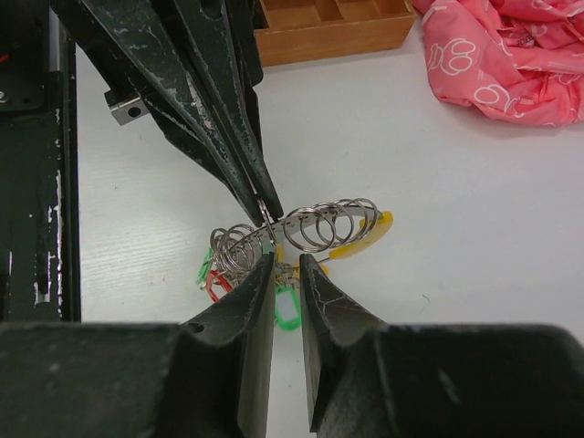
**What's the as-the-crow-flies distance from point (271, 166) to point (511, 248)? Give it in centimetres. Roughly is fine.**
26

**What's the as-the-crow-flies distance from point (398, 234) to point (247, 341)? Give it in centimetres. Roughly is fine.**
32

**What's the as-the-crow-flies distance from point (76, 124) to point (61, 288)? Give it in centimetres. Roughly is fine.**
16

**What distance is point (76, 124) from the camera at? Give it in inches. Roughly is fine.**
14

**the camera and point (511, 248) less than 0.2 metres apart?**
nope

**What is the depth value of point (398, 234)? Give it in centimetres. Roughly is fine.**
36

